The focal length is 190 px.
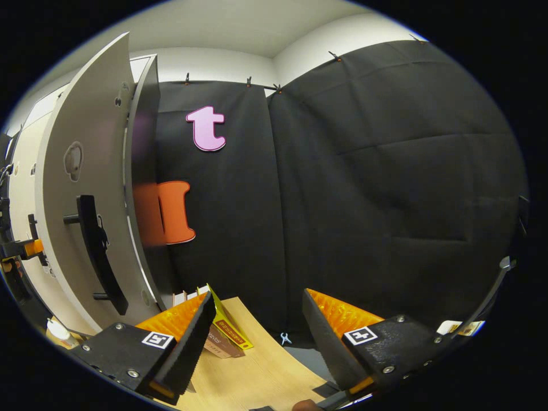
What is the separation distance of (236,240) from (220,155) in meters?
0.484

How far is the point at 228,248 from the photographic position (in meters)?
0.854

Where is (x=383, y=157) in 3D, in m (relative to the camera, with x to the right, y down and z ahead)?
(0.416, -0.203, 0.582)

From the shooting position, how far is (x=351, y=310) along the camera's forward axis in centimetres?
10.1

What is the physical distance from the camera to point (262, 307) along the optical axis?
0.964 meters

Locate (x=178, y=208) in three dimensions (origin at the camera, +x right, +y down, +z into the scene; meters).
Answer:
(-0.414, 0.011, 0.717)

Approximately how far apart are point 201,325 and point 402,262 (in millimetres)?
725

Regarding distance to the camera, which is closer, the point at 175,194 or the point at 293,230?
the point at 175,194

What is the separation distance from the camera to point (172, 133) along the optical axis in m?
0.693

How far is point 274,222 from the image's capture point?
994 millimetres

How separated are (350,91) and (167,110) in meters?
0.865

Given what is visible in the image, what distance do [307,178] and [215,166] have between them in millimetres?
463

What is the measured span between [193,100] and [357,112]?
2.609ft

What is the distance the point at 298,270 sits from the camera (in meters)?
0.988

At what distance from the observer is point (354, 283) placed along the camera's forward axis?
2.356 ft

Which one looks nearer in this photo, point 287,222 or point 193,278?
point 193,278

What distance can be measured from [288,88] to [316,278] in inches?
50.93

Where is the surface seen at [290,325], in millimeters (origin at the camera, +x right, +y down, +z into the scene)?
(147, 961, 1042)

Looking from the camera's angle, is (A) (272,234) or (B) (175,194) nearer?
(B) (175,194)

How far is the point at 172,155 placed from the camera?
70.1cm

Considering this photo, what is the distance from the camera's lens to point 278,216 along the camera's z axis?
100.7 cm
